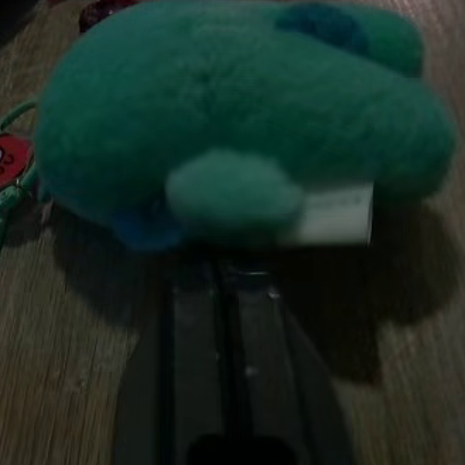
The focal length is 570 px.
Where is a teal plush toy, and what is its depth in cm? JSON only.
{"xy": [194, 113], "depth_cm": 10.6}
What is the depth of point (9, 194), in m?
0.16
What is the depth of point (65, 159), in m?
0.12
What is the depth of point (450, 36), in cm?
15.7
